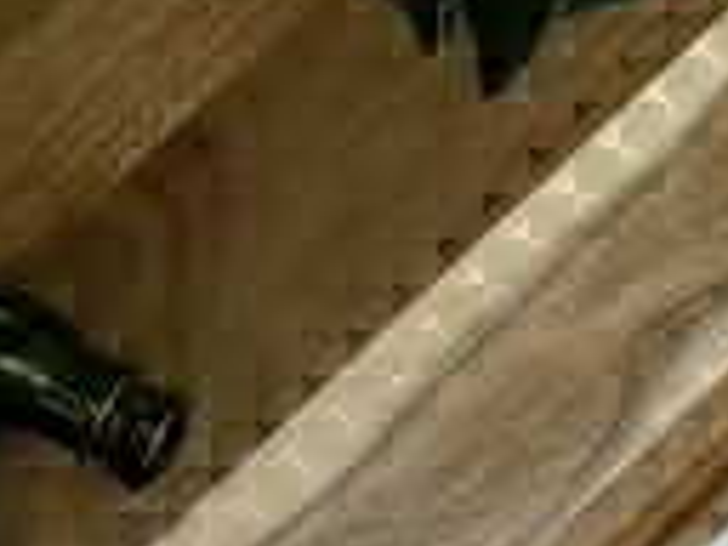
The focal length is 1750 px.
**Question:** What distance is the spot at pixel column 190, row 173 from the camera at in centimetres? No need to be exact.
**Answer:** about 44 cm

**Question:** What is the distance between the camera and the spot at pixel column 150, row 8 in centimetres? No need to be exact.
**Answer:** about 45 cm

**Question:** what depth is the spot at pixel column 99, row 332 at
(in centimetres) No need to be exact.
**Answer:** about 43 cm

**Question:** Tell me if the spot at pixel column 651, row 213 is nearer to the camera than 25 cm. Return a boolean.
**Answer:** false

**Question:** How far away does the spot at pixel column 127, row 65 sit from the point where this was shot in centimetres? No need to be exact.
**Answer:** about 45 cm

